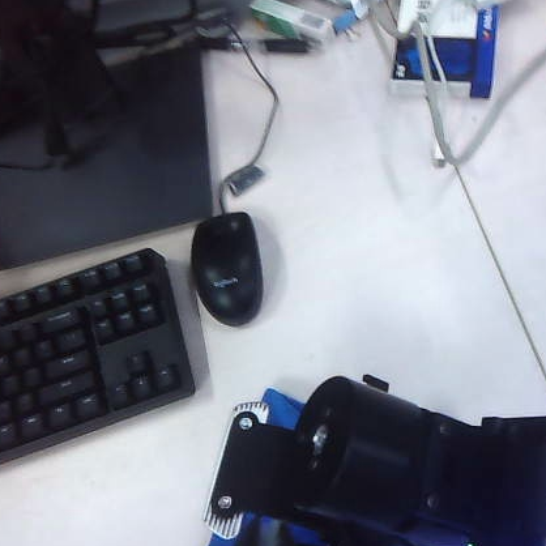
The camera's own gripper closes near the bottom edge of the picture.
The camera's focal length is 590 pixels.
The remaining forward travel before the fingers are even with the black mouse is 15.4 inches.
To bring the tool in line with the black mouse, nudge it left.
